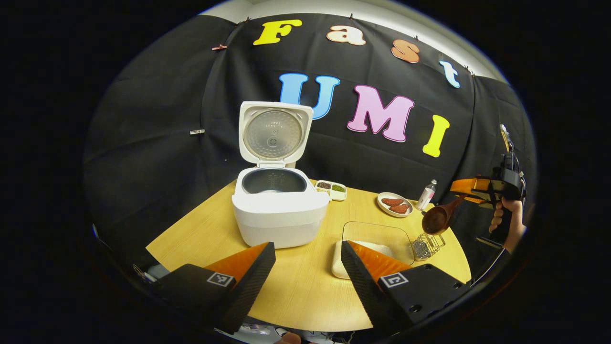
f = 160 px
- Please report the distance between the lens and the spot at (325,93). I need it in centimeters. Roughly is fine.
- 71cm
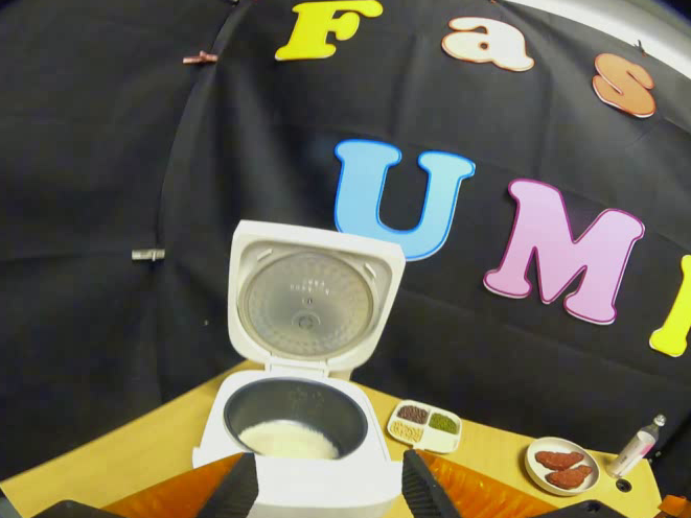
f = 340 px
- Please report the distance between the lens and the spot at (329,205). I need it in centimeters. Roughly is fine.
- 85cm
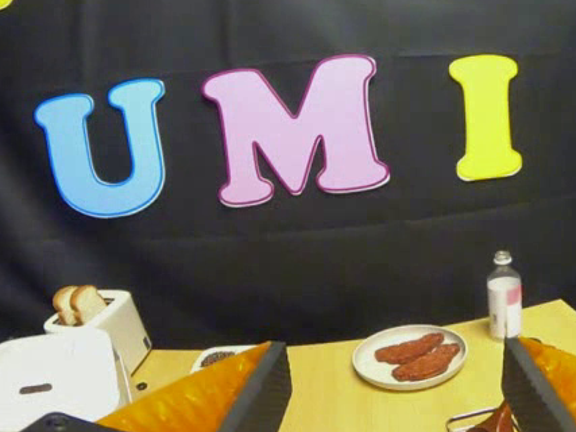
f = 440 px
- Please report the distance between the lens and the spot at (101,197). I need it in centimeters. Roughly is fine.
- 90cm
